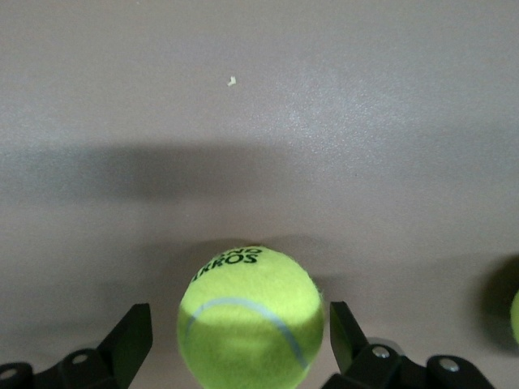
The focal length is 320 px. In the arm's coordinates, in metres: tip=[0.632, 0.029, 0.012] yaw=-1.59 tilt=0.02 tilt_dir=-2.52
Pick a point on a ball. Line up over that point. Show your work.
Ball: at (251, 320)
Going straight down, the gripper lands at: (240, 309)
Offset right in the picture ≈ 0.007 m
Offset up in the picture ≈ 0.017 m (measured parallel to the ground, though from here the point appears below the landing spot)
Picture right, in the arm's axes = (cos(yaw), sin(yaw)) = (cos(-1.59), sin(-1.59)) = (-0.019, -1.000)
Picture up, in the arm's axes = (-sin(yaw), cos(yaw)) = (1.000, -0.019)
Move = offset right × picture right + offset up × picture up = 0.007 × (-0.019, -1.000) + 0.017 × (1.000, -0.019) = (0.017, -0.007) m
Target = tip + move = (0.632, 0.029) + (0.017, -0.007) = (0.649, 0.022) m
Distance to move = √(0.017² + (-0.007)²) = 0.018 m
Lined up to begin with (within 0.02 m)? 0.018 < 0.02, so yes
